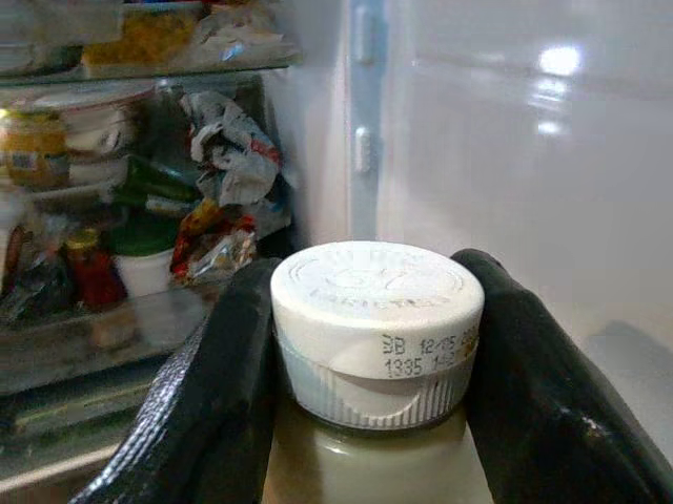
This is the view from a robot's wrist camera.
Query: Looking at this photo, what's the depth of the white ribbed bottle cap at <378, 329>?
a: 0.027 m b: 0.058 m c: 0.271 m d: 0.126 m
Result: b
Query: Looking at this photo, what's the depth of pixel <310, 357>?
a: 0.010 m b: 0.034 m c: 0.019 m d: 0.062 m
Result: d
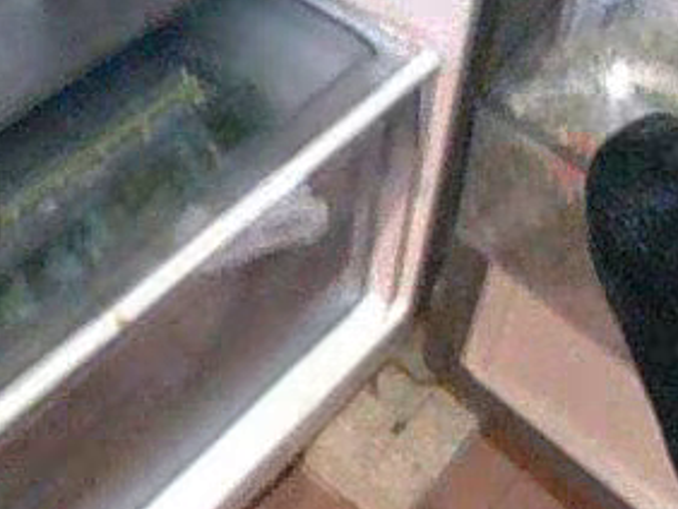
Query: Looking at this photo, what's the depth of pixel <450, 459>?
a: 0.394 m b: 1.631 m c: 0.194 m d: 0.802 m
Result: d
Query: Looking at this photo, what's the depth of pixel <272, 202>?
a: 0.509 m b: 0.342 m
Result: a
